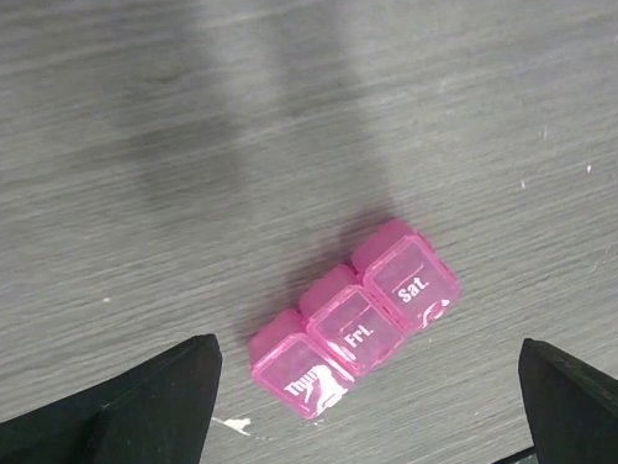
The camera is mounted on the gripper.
How far is the pink box at (349,323) from the end effector fingertips, in centimeters? Roughly is fine. 6
